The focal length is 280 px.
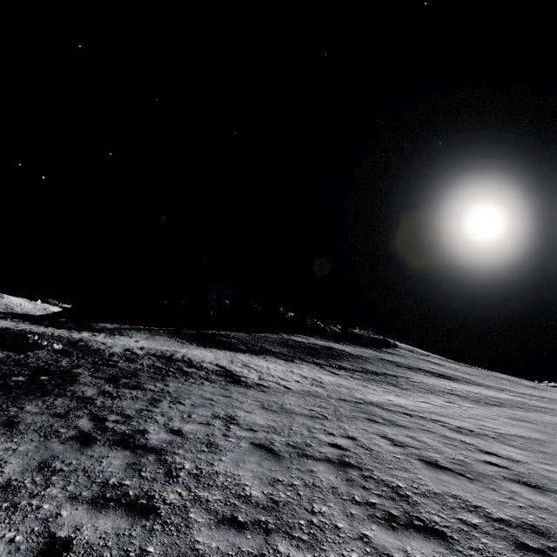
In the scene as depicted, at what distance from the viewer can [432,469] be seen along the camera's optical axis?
6312 mm

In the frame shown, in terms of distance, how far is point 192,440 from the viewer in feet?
21.8

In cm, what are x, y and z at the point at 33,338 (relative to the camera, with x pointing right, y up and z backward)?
(-1974, -487, -2244)

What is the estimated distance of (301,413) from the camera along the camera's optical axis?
1038cm

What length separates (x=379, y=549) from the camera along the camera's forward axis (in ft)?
11.6

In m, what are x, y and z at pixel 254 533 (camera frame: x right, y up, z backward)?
(-0.31, -3.32, -3.63)

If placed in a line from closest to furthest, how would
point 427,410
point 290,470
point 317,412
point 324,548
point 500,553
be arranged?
1. point 324,548
2. point 500,553
3. point 290,470
4. point 317,412
5. point 427,410

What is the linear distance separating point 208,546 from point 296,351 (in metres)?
39.9

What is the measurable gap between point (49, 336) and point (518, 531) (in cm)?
3154

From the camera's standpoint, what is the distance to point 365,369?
34688mm

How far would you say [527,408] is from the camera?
72.2 ft

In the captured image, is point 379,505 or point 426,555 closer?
point 426,555

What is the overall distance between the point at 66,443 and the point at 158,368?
1273 centimetres

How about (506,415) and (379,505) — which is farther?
(506,415)

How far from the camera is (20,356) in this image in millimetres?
17766

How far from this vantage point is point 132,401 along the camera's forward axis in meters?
9.95

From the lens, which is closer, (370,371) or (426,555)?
(426,555)

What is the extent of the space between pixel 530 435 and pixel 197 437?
13.6 m

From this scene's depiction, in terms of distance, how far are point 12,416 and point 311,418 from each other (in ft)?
28.8

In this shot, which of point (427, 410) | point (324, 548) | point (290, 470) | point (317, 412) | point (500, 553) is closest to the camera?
point (324, 548)

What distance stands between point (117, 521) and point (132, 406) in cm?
644

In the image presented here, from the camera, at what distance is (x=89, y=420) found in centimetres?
761

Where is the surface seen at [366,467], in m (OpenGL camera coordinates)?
(1.91, -4.09, -6.02)
